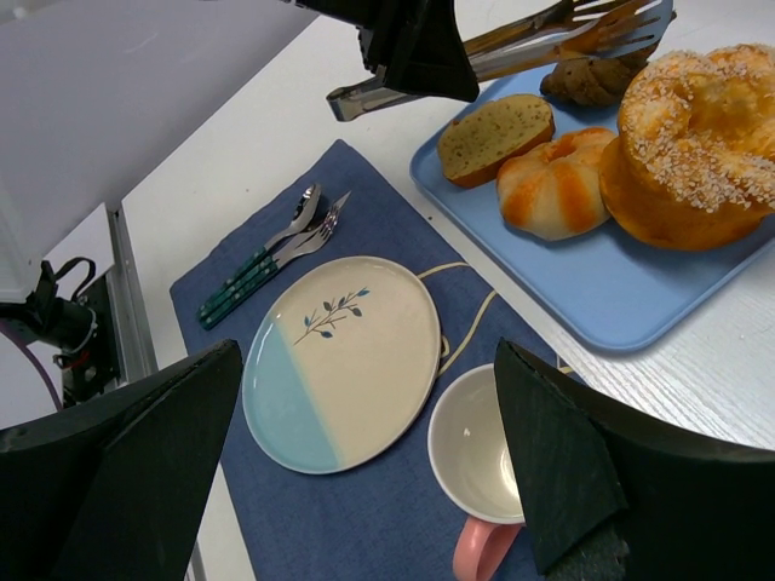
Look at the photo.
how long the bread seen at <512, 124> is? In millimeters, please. Approximately 111 mm
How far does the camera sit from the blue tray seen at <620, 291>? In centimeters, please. Approximately 35.0 cm
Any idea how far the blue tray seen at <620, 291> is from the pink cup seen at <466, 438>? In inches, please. Approximately 6.7 in
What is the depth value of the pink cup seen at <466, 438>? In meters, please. Approximately 0.276 m
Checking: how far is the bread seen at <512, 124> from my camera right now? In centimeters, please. Approximately 44.4 cm
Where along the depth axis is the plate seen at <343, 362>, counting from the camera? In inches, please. Approximately 17.1 in
